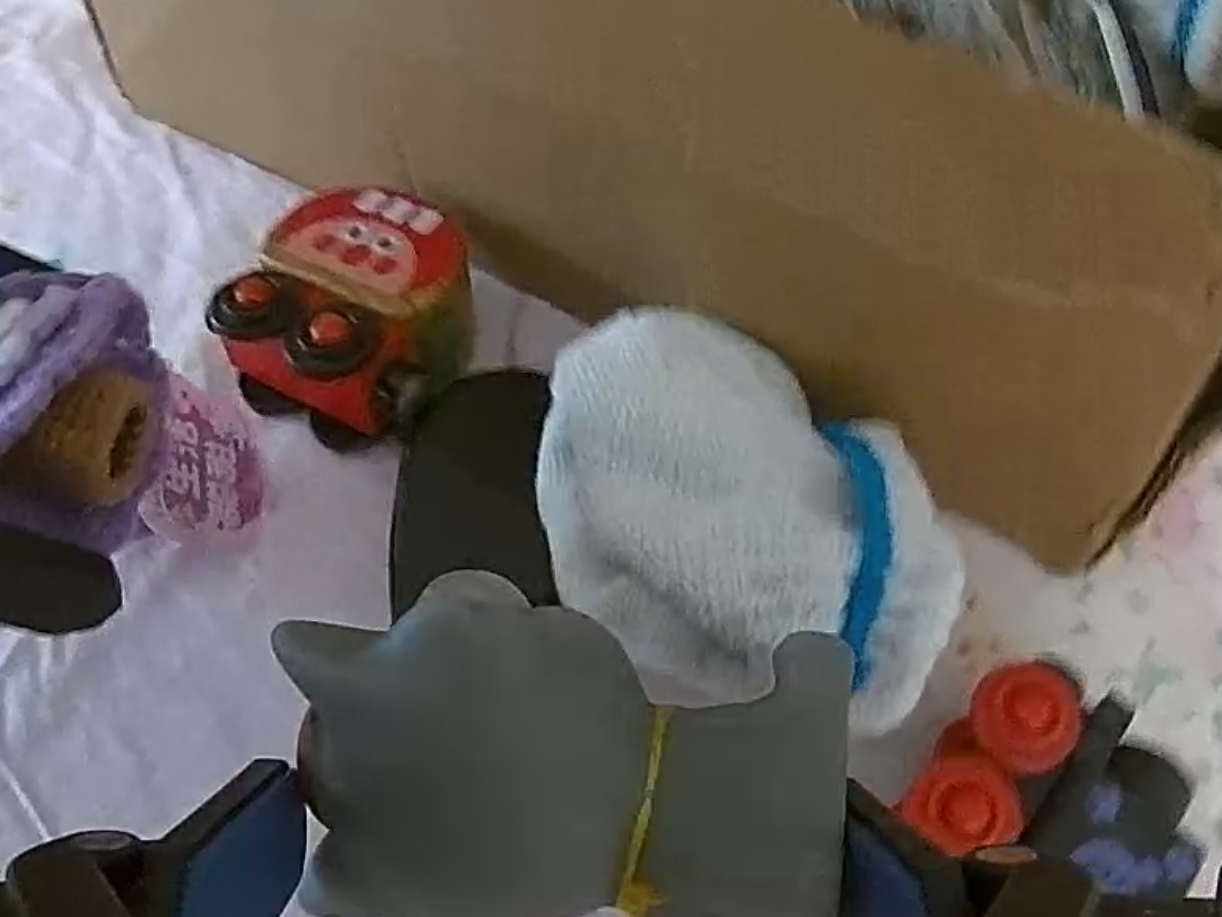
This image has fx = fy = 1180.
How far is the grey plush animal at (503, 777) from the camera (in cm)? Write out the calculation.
Actual size ≈ 6.0 cm
Endpoints: (303, 741), (842, 838)
Size in pixels = sqrt((842 - 303)^2 + (838 - 741)^2) = 548 px
Distance from the camera = focal length * actual size / size in pixels = 1180 * 6.0 / 548 = 12.9 cm
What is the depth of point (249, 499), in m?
0.219
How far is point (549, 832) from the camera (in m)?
0.125
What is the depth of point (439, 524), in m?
0.219
